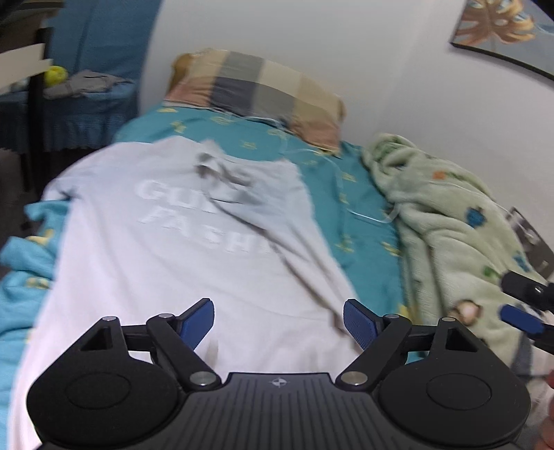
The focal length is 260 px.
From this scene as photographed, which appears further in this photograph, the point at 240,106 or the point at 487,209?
the point at 240,106

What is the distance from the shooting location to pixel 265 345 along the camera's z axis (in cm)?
23.1

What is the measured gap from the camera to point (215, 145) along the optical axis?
1.919ft

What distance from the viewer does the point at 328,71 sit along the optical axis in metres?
1.110

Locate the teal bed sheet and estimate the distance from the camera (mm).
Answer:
(342,206), 611 mm

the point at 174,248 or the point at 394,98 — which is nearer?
the point at 174,248

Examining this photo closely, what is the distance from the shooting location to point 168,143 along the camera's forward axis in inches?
18.87

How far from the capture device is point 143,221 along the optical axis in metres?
0.323

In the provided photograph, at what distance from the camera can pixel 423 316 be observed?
37.6cm

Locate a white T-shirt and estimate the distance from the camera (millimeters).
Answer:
(180, 249), 316 millimeters

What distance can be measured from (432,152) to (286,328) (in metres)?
1.121

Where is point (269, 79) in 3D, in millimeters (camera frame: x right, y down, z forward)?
(-40, -673, 917)

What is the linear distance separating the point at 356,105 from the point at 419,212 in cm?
100.3

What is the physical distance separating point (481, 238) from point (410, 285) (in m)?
0.179

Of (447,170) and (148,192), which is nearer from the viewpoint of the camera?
(148,192)

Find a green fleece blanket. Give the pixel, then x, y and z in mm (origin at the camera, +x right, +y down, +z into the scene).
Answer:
(450, 222), at (346, -42, 441)

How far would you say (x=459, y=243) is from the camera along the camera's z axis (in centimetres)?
39.2

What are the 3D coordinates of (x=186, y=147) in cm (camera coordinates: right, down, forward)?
(-19.7, -20.2, 49.8)

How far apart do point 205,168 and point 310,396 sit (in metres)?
0.451

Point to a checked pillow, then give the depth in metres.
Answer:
[263, 93], 0.903 metres

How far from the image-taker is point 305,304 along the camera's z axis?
0.284m
